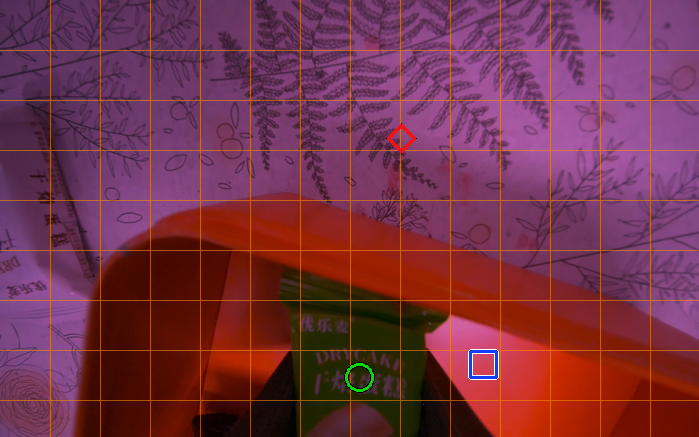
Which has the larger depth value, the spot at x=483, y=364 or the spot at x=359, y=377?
The more distant is the spot at x=483, y=364.

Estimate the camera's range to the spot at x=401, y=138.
I'd estimate 9.6 centimeters.

